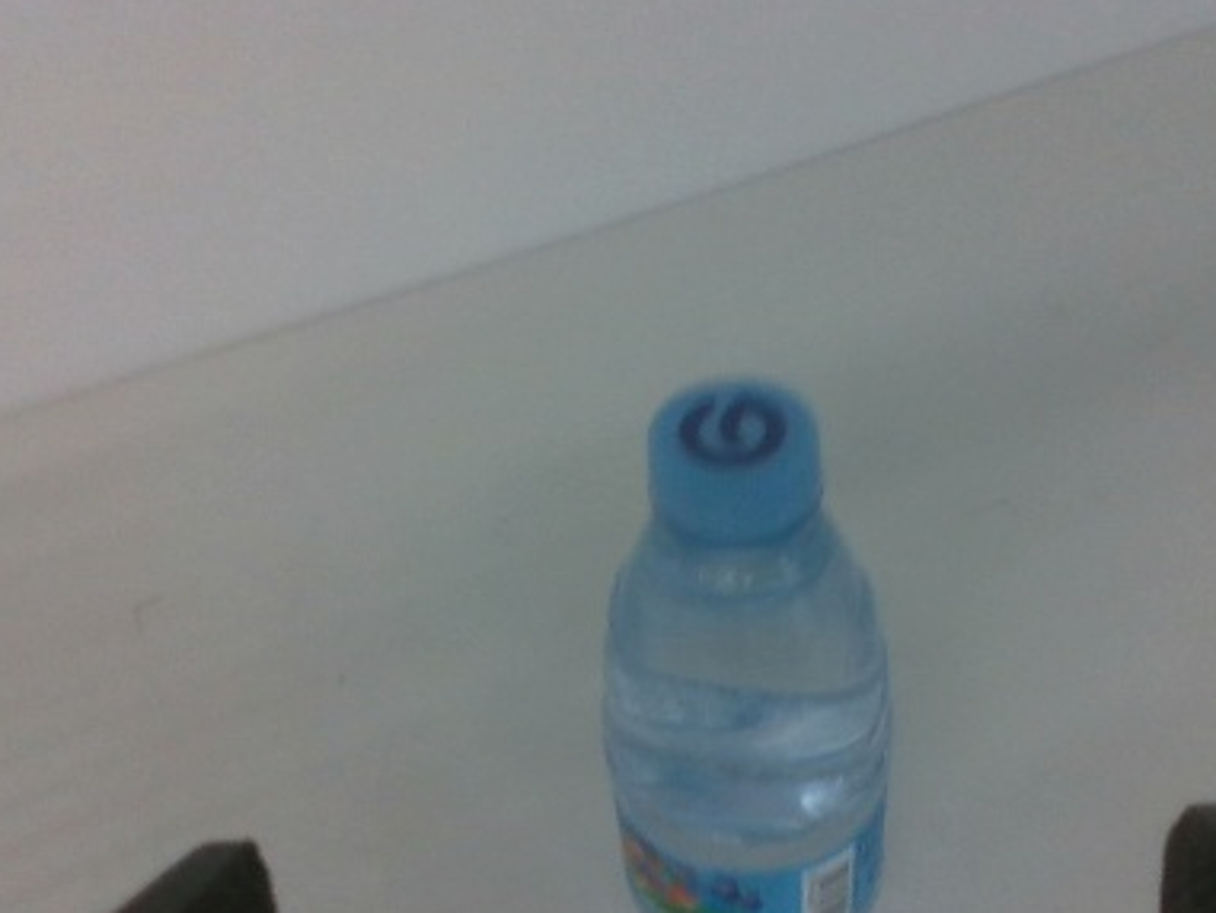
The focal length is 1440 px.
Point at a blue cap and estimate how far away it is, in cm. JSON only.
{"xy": [732, 429], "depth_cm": 28.2}
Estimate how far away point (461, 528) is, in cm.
51.2
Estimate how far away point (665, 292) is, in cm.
59.7
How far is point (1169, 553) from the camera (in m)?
0.476
